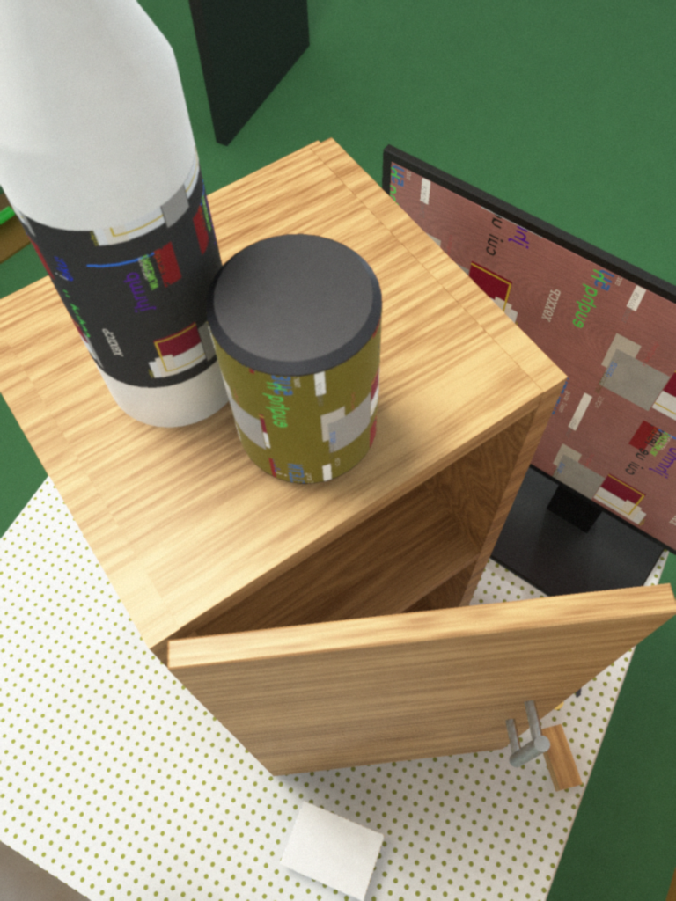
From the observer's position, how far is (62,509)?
97.8cm

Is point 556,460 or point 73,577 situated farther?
point 73,577

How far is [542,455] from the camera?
33.38 inches

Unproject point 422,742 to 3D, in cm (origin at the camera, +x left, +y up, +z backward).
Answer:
(-7.6, -26.1, -71.1)

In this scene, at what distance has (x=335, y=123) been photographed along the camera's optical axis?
2182 millimetres

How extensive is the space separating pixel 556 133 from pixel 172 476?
2.054 metres

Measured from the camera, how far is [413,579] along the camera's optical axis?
0.647 meters

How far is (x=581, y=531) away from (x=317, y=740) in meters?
0.456

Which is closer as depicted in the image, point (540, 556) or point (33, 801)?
point (33, 801)

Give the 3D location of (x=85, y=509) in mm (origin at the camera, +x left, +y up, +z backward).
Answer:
(129, -30, -406)

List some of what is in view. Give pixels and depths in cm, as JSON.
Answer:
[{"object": "block", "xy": [560, 759], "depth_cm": 81.3}, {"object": "can", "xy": [299, 354], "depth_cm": 31.5}]

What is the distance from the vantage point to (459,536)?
0.664 metres

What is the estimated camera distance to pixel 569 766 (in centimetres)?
80.9

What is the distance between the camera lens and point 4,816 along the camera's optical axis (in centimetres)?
82.0

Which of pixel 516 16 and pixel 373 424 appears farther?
pixel 516 16

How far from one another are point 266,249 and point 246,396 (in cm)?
6.4

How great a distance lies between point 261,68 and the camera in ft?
7.018

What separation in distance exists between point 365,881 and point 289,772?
12.5 cm
